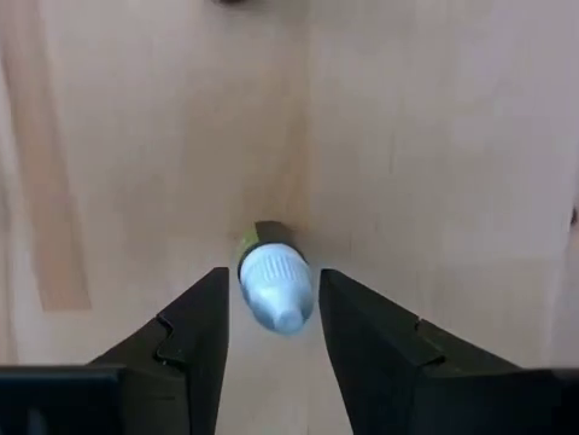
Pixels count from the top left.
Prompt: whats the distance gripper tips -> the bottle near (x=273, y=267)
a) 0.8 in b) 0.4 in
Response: b

